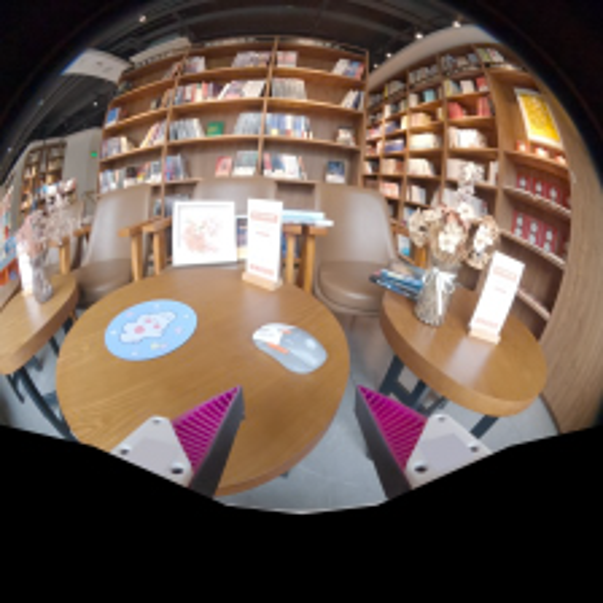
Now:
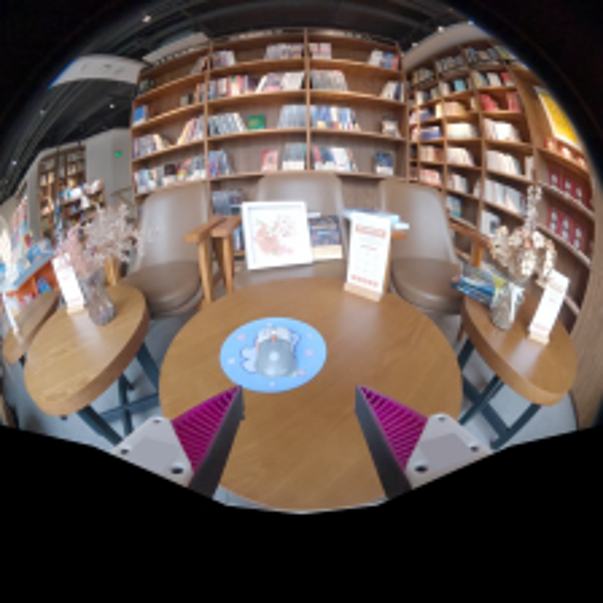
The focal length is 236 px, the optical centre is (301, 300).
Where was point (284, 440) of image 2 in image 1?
[124, 402]
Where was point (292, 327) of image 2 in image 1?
[174, 308]
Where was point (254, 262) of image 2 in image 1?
[179, 258]
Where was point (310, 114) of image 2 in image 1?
[266, 122]
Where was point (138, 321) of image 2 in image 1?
[66, 299]
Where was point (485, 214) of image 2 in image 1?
hidden
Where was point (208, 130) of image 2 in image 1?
[168, 135]
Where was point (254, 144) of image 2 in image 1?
[211, 150]
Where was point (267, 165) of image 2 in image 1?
[221, 171]
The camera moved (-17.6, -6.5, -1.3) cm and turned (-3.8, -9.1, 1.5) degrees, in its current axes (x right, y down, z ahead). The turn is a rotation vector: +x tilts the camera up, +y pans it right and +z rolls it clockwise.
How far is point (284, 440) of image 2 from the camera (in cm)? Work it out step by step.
Same point in image 1: (124, 402)
Lens distortion: too large to triangulate
Depth ≈ 28.7 cm
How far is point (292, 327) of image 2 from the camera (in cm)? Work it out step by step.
Same point in image 1: (174, 308)
Lens distortion: too large to triangulate
Depth ≈ 50.5 cm
